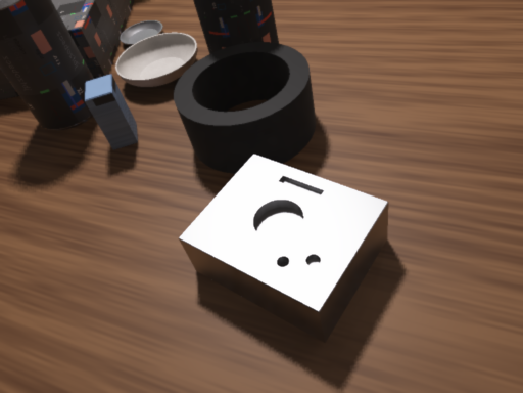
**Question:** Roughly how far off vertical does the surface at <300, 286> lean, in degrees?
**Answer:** 90°

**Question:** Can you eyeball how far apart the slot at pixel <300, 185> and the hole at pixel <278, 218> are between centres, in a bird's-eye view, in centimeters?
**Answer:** 3 cm

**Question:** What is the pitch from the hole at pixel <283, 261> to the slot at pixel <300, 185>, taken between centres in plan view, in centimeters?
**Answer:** 5 cm

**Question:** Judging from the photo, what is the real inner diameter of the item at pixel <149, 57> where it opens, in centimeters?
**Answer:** 8 cm

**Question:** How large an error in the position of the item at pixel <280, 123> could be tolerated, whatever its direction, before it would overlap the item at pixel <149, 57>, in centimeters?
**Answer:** 5 cm

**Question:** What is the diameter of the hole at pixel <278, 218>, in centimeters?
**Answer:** 3 cm

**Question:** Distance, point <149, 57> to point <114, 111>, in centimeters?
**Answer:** 14 cm

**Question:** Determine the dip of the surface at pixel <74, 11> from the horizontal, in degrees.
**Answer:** 0°

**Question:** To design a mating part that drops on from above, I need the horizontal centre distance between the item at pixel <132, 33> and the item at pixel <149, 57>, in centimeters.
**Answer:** 9 cm

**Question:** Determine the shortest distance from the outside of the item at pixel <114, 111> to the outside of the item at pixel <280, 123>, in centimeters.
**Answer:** 5 cm

